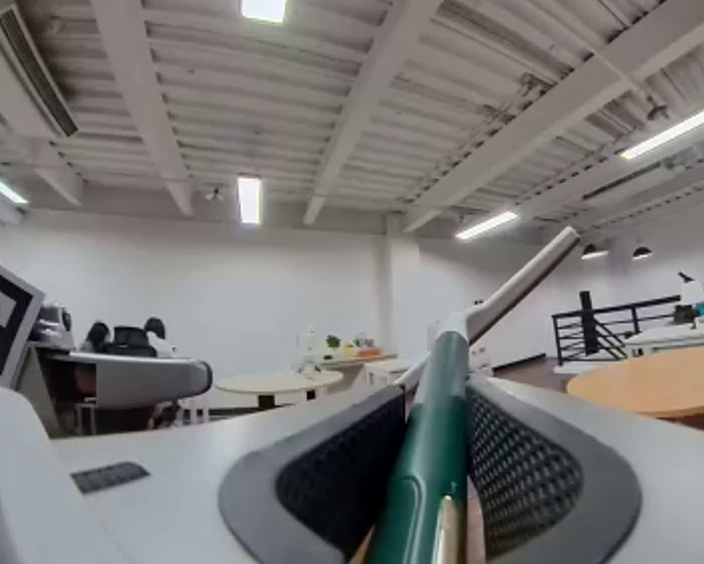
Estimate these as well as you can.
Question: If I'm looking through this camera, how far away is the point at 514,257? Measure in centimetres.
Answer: Approx. 488.6 cm

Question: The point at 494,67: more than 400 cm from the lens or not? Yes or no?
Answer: No

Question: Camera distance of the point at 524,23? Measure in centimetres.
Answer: Approx. 137.5 cm

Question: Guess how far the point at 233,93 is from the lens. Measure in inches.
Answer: Approx. 97.3 in

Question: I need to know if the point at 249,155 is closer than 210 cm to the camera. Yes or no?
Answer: No

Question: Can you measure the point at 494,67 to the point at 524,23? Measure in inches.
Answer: Approx. 18.2 in

